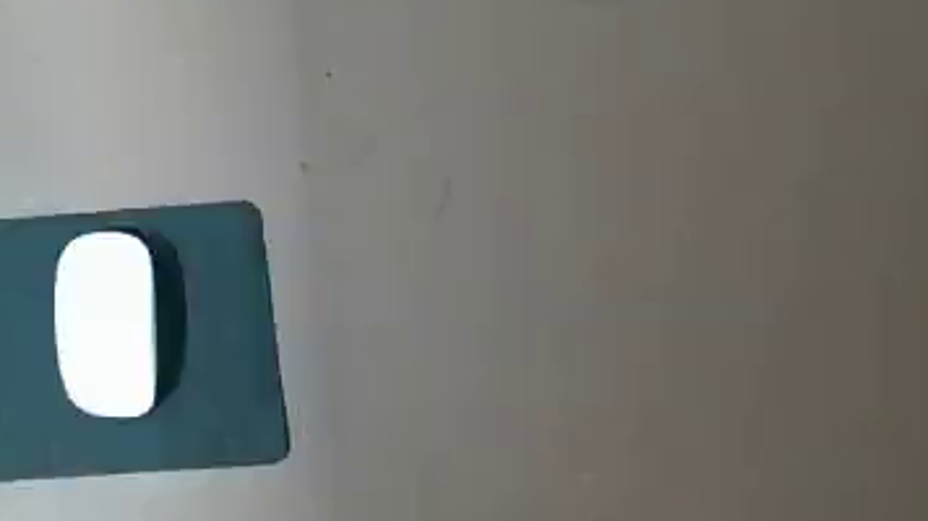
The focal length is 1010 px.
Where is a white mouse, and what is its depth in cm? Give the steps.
Pixel: (102, 282)
Edges: (105, 233), (105, 418)
Apparent size = 418 - 233 = 185 px
Actual size ≈ 11.1 cm
Depth = focal length · actual size / apparent size = 1010 · 11.1 / 185 = 60.6 cm
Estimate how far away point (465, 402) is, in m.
0.617
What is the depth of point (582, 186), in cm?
59.7
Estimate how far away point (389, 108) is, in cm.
59.3
